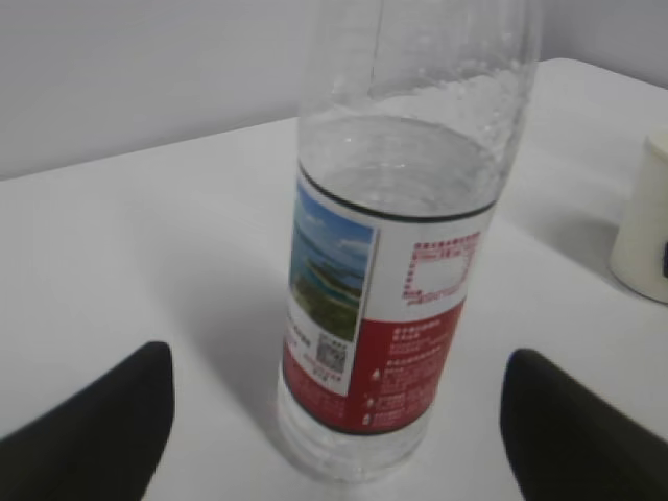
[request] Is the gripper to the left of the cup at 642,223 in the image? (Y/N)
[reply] Y
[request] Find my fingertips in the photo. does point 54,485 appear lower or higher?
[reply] lower
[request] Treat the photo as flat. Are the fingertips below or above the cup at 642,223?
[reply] below
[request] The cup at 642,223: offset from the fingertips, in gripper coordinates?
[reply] 0.206 m to the right, 0.044 m down and 0.236 m forward
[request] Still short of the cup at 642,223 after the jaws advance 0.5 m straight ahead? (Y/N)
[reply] N
